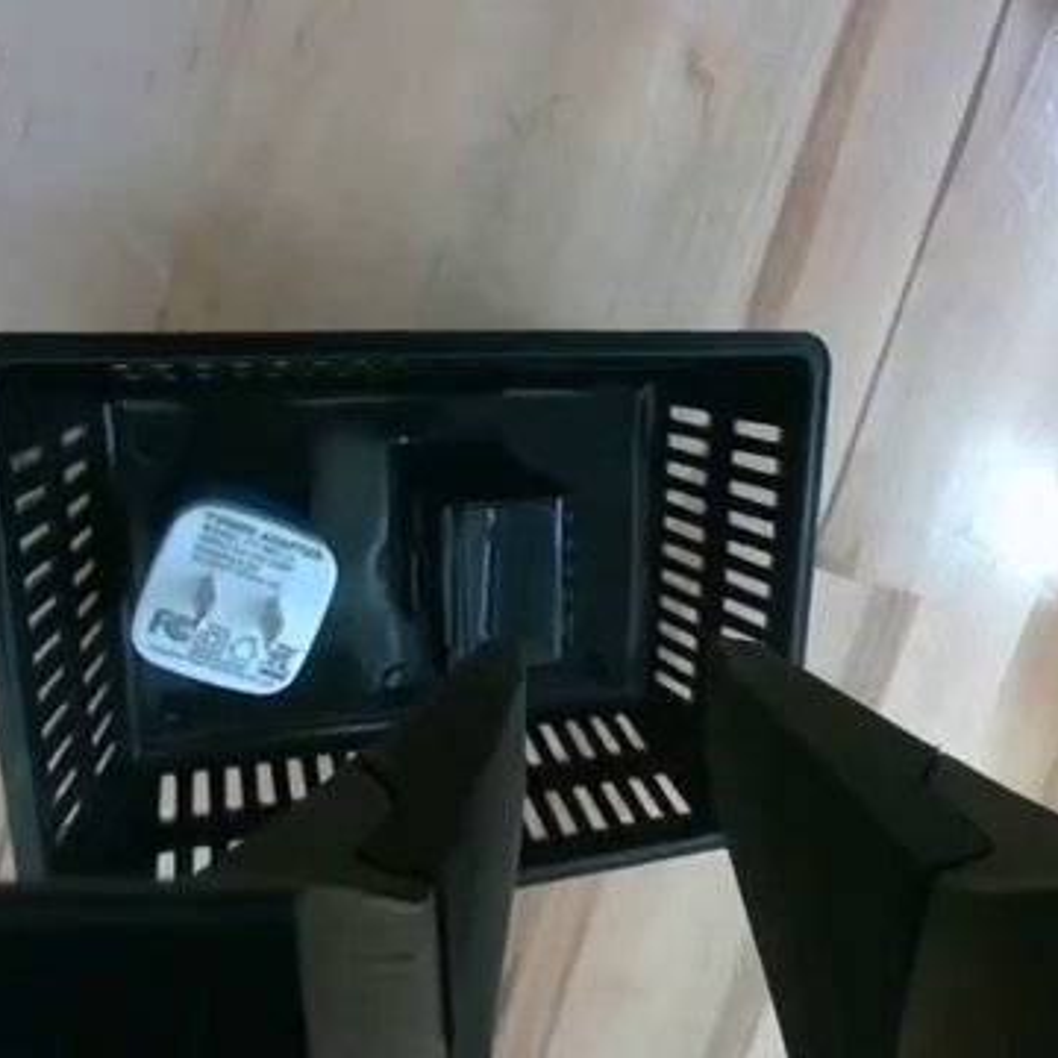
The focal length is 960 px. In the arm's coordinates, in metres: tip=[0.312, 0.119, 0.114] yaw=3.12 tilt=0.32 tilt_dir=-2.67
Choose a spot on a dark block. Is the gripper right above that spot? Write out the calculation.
Dark block: pixel (495, 568)
Going straight down, the gripper lands at: (459, 517)
Error right in the picture ~ 0.008 m
Error up in the picture ~ -0.012 m
Picture right, in the arm's axes = (cos(yaw), sin(yaw)) = (cos(3.12), sin(3.12)) = (-1.000, 0.022)
Picture up, in the arm's axes = (-sin(yaw), cos(yaw)) = (-0.022, -1.000)
Move = error right * picture right + error up * picture up = 0.008 * (-1.000, 0.022) + (-0.012) * (-0.022, -1.000) = (-0.008, 0.012) m
Goal = tip + move = (0.312, 0.119) + (-0.008, 0.012) = (0.304, 0.131) m
Distance to move = sqrt((-0.008)**2 + 0.012**2) = 0.014 m
Lined up (within 0.02 m)? 0.014 < 0.02, so yes
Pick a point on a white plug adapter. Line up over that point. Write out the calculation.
White plug adapter: pixel (233, 598)
Going straight down, the gripper lands at: (459, 517)
Error right in the picture ~ -0.047 m
Error up in the picture ~ -0.009 m
Picture right, in the arm's axes = (cos(yaw), sin(yaw)) = (cos(3.12), sin(3.12)) = (-1.000, 0.022)
Picture up, in the arm's axes = (-sin(yaw), cos(yaw)) = (-0.022, -1.000)
Move = error right * picture right + error up * picture up = -0.047 * (-1.000, 0.022) + (-0.009) * (-0.022, -1.000) = (0.047, 0.008) m
Goal = tip + move = (0.312, 0.119) + (0.047, 0.008) = (0.359, 0.127) m
Distance to move = sqrt(0.047**2 + 0.008**2) = 0.048 m
Lined up to begin with (within 0.02 m)? 0.048 >= 0.02, so no
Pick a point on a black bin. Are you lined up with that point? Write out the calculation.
Black bin: pixel (24, 592)
Going straight down, the gripper lands at: (459, 517)
Error right in the picture ~ -0.080 m
Error up in the picture ~ -0.004 m
Picture right, in the arm's axes = (cos(yaw), sin(yaw)) = (cos(3.12), sin(3.12)) = (-1.000, 0.022)
Picture up, in the arm's axes = (-sin(yaw), cos(yaw)) = (-0.022, -1.000)
Move = error right * picture right + error up * picture up = -0.080 * (-1.000, 0.022) + (-0.004) * (-0.022, -1.000) = (0.080, 0.002) m
Goal = tip + move = (0.312, 0.119) + (0.080, 0.002) = (0.392, 0.121) m
Distance to move = sqrt(0.080**2 + 0.002**2) = 0.080 m
Lined up (within 0.02 m)? 0.080 >= 0.02, so no
